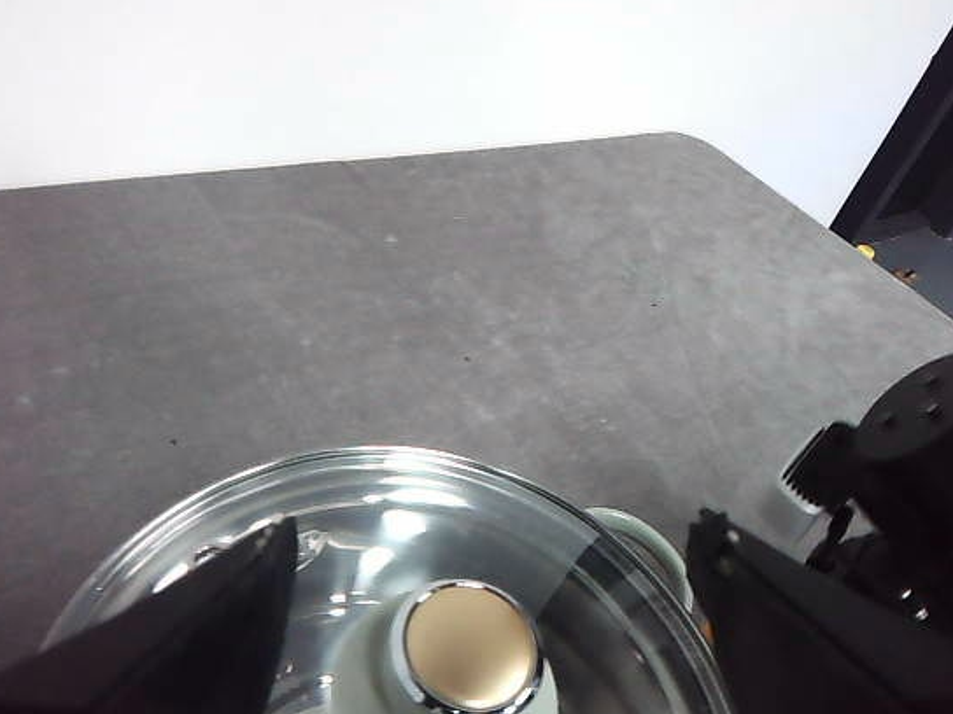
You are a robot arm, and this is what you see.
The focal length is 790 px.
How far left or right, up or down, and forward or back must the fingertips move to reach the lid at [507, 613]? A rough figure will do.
To bring the fingertips to the lid at [507, 613], the gripper must move 0 cm right, 8 cm down and 9 cm forward.
